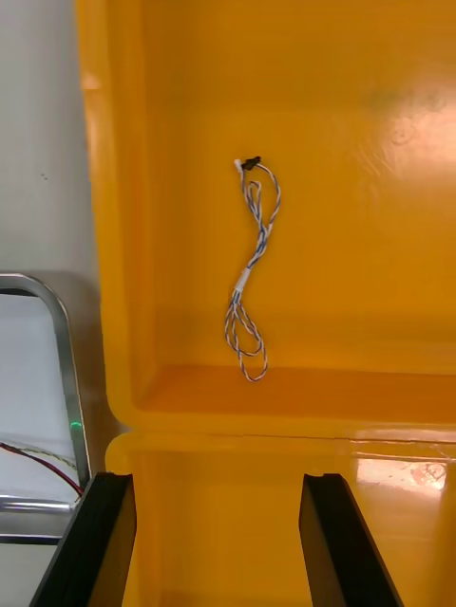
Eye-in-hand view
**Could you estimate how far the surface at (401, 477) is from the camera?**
Depth: 13.4 in.

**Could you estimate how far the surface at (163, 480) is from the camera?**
Depth: 13.9 in.

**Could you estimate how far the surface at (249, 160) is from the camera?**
Depth: 10.3 in.

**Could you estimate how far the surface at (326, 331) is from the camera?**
Depth: 11.9 in.

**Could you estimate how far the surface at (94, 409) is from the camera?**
Depth: 13.3 in.

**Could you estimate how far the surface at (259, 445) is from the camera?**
Depth: 10.3 in.

